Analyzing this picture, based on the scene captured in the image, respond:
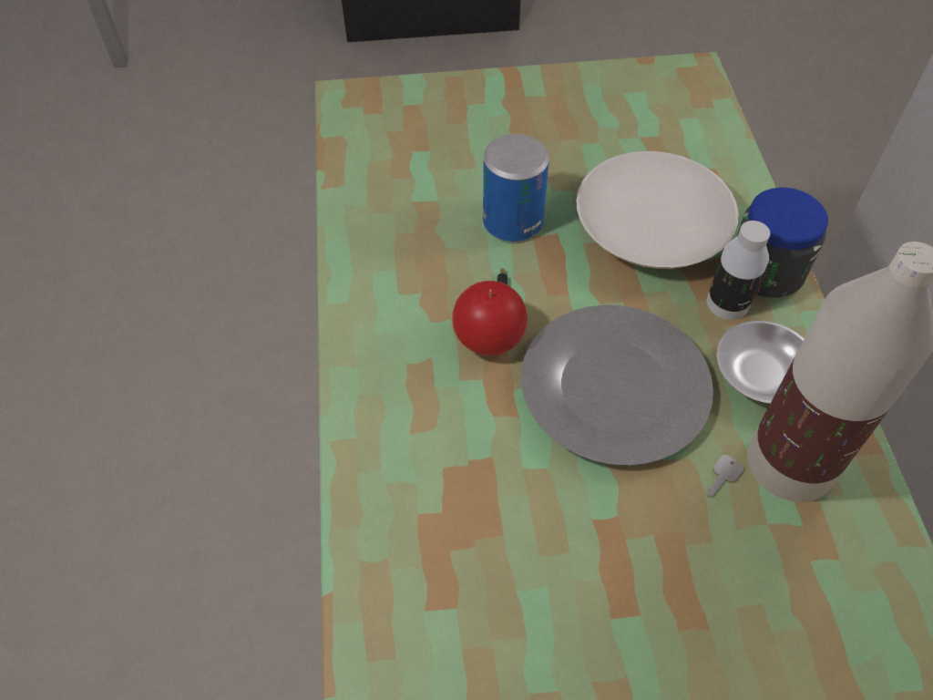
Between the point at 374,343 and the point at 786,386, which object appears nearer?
the point at 786,386

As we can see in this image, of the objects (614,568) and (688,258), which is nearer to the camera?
(614,568)

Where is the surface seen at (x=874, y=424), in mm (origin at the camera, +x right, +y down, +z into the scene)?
(346, 63, 744)

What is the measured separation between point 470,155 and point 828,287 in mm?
926

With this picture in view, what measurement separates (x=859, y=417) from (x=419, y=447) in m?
0.412

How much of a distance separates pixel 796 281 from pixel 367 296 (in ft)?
1.589

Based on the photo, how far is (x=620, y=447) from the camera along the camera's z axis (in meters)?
0.881

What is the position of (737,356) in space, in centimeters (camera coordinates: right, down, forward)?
(29.5, 0.7, 95.1)

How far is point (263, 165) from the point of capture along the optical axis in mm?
2320

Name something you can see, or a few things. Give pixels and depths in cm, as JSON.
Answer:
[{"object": "bowl", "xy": [657, 210], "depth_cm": 108.0}]

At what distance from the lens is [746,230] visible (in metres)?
0.904

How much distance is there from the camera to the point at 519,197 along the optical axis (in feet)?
3.249

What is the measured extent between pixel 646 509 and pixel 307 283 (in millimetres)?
1386

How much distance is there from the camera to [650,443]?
883mm

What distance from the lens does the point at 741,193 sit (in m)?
1.101

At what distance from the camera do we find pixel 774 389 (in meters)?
0.928

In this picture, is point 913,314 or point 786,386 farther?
point 786,386

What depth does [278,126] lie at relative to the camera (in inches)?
94.85
